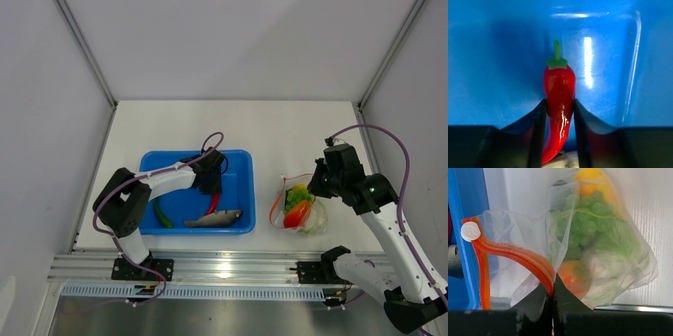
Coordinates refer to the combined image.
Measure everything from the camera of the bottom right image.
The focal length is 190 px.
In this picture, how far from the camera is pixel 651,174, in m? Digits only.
0.324
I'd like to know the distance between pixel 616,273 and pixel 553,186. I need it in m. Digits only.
0.194
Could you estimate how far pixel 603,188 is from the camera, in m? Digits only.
0.329
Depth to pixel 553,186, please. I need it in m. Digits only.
0.342
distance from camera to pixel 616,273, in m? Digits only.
0.325
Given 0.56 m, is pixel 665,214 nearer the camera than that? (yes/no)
Yes
